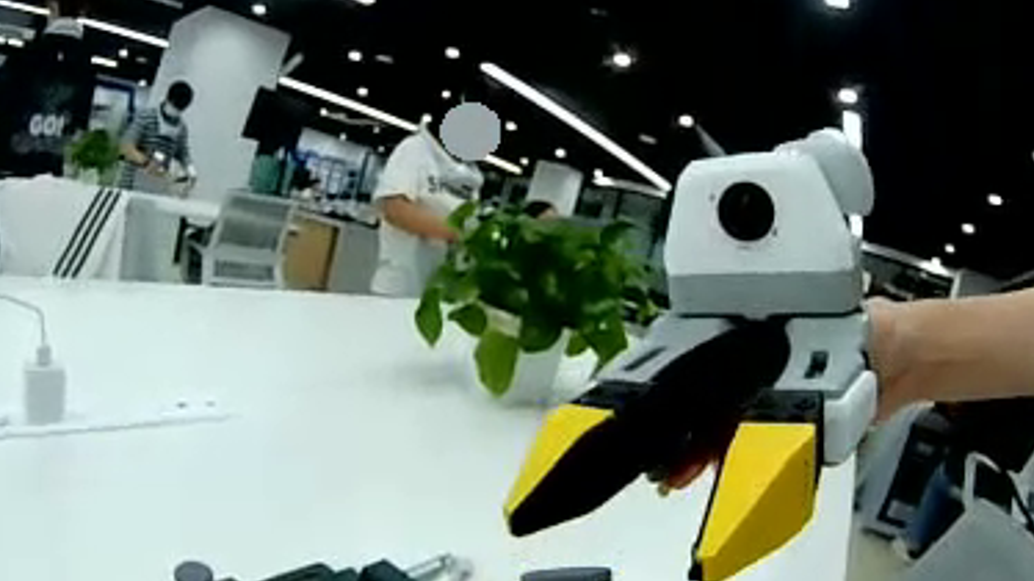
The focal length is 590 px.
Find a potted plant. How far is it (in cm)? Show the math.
Position in the image: (532, 286)
Opposite edges: (527, 392), (546, 222)
Size in pixels = sqrt((546 - 527)**2 + (392 - 222)**2) = 171 px
Actual size ~ 24.5 cm
Distance from the camera = focal length * actual size / size in pixels = 590 * 24.5 / 171 = 84.5 cm
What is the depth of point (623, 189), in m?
5.571
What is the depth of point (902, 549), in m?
2.505
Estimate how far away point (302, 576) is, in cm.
31.6
